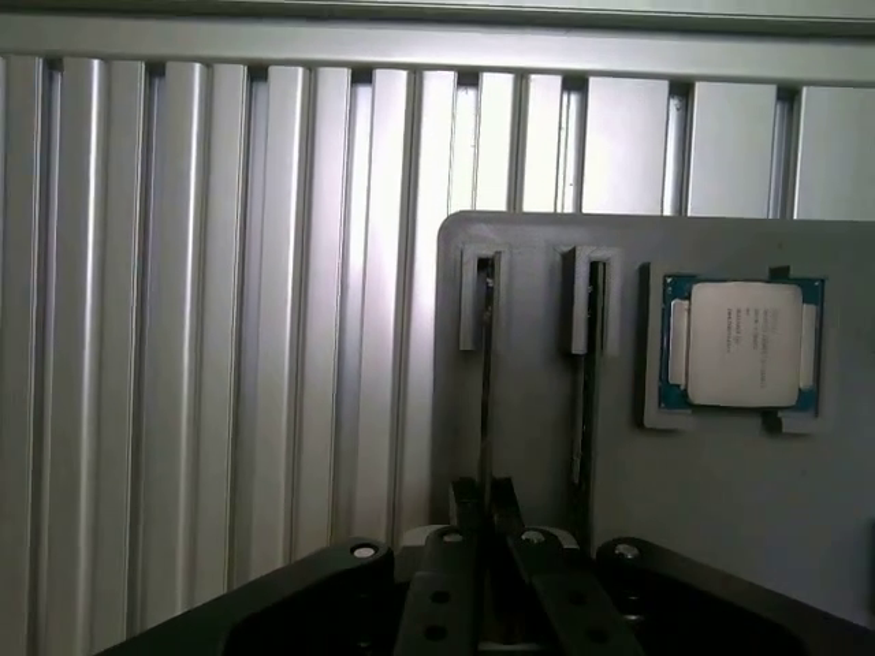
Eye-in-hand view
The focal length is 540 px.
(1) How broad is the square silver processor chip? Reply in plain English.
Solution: The breadth of the square silver processor chip is about 0.037 metres.
